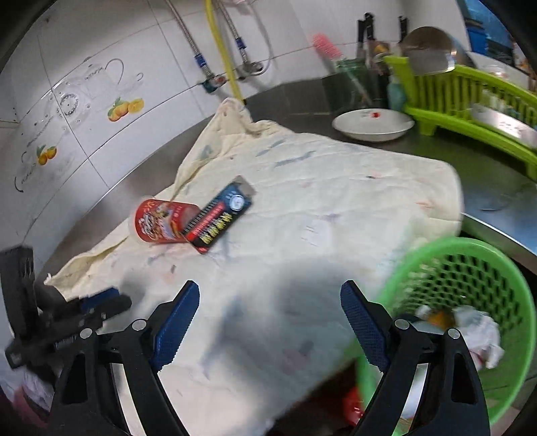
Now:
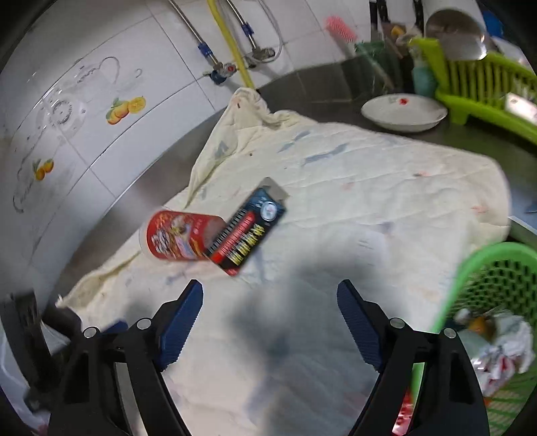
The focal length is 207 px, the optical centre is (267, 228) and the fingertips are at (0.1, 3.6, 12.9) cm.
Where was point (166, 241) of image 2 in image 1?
[151, 223]
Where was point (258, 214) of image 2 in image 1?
[227, 204]
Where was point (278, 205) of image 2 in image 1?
[245, 198]
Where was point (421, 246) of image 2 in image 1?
[363, 232]
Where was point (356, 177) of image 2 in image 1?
[316, 178]
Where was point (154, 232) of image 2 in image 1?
[141, 215]
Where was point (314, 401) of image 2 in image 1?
[258, 358]
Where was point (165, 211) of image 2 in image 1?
[153, 200]
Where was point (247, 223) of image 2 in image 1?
[218, 210]
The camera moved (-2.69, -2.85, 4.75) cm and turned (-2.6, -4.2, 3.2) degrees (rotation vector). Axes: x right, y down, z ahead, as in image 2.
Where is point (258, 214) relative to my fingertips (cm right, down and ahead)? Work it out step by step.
Same point in image 1: (227, 204)
Lens distortion: small
Without the rotation = (227, 204) rotated by (2.6, 4.2, -3.2) degrees = (241, 197)
Shift in x = 241 − 258 = -17 px
Pixels from centre = 241 − 267 = -26 px
Depth = (focal length × move right − pixels from centre × move ahead) ÷ shift = (207 × (-2.69) − (-26) × 4.75) ÷ (-17) = (-556.83 − (-123.5)) ÷ (-17) = -433.33 ÷ (-17) = 25.5 cm
Right of the camera = (x − centre x) × depth ÷ focal length = (258 − 267) × 25.5 ÷ 207 = -1.1 cm
Down from the camera = (y − centre y) × depth ÷ focal length = (214 − 228) × 25.5 ÷ 207 = -1.7 cm
From the fingertips = (right, down, depth) − fingertips = (-1.1, -1.7, 25.5) − (0.1, 3.6, 12.9) = (-1.2, -5.3, 12.6) cm
Is that point where the fingertips would close? no
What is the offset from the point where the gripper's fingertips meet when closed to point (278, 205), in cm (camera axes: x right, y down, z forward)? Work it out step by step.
Same point in image 1: (245, 198)
Lens distortion: small
Without the rotation = (245, 198) rotated by (2.6, 4.2, -3.2) degrees = (258, 189)
Shift in x = 258 − 278 = -20 px
Pixels from centre = 258 − 267 = -9 px
Depth = (focal length × move right − pixels from centre × move ahead) ÷ shift = (207 × (-2.69) − (-9) × 4.75) ÷ (-20) = (-556.83 − (-42.75)) ÷ (-20) = -514.08 ÷ (-20) = 25.7 cm
Right of the camera = (x − centre x) × depth ÷ focal length = (278 − 267) × 25.7 ÷ 207 = 1.4 cm
Down from the camera = (y − centre y) × depth ÷ focal length = (205 − 228) × 25.7 ÷ 207 = -2.9 cm
From the fingertips = (right, down, depth) − fingertips = (1.4, -2.9, 25.7) − (0.1, 3.6, 12.9) = (1.3, -6.5, 12.8) cm
Is that point where the fingertips would close? no
